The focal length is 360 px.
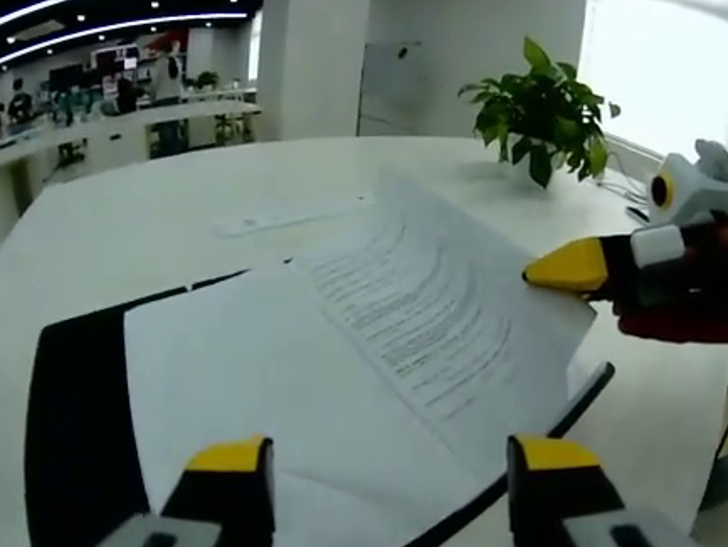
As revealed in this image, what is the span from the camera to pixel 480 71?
2414 mm

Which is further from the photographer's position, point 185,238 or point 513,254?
point 185,238

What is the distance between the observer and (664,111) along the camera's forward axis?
1441mm

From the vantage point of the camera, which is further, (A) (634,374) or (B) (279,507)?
(A) (634,374)

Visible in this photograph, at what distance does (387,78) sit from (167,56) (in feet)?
8.876

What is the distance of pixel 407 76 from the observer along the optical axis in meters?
2.980

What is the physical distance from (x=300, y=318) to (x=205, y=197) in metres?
0.391

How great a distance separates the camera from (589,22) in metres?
1.595

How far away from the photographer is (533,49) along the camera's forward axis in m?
0.713

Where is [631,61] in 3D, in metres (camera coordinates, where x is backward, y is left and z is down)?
(-1.489, -1.691, -1.396)

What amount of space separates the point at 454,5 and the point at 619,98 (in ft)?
5.343

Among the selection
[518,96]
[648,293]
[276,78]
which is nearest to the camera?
[648,293]

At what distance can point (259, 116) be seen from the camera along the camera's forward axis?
2.844 metres

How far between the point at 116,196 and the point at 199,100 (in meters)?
4.302

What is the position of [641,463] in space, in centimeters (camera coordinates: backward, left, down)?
(-18.1, -21.2, 14.8)

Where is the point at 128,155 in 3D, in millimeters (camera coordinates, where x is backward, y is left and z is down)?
(-1740, 1454, -717)

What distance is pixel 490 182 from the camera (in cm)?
80.1

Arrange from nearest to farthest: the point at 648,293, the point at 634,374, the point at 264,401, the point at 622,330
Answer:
the point at 648,293 → the point at 622,330 → the point at 264,401 → the point at 634,374

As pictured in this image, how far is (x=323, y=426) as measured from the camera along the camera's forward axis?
21.5 cm

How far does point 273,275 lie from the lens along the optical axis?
365 mm

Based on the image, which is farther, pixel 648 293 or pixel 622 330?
pixel 622 330

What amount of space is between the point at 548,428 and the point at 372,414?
12.7cm

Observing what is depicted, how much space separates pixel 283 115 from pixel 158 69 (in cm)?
230.1
